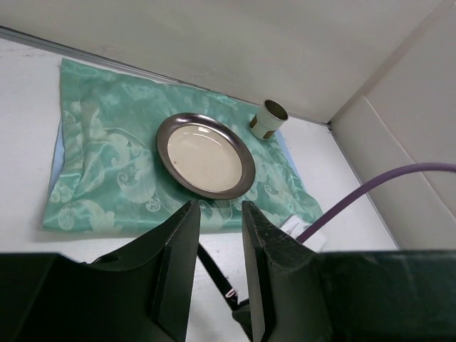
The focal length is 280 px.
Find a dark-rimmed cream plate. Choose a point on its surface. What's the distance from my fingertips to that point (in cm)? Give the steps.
Where the fingertips would meet: pixel (219, 205), depth ≈ 14.9 cm
Dark-rimmed cream plate: pixel (201, 152), depth ≈ 59.3 cm
Ahead = object depth - fingertip depth = 59.3 - 14.9 = 44.4 cm
Right of the fingertips ≈ -5.4 cm
Down from the fingertips ≈ -6.3 cm
Straight-line distance = √(ahead² + right² + down²) = √(44.4² + (-5.4)² + (-6.3)²) = 45.2 cm
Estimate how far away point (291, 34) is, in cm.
72.5
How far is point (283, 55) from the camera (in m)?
0.773
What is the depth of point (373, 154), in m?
0.927
